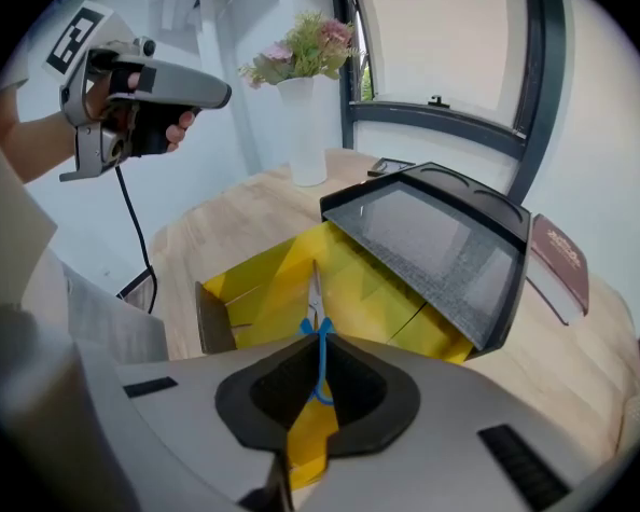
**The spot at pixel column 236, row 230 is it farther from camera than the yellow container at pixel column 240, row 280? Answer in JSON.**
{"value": true}

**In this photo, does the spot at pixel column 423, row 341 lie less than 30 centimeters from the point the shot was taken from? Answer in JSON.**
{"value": true}

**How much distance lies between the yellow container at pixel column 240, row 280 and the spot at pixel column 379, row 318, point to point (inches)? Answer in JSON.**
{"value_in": 6}

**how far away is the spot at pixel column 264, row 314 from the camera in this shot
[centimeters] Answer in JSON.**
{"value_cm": 18}

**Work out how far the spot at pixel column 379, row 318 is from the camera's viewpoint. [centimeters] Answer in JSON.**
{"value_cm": 16}

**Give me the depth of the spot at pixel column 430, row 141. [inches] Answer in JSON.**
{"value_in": 23}

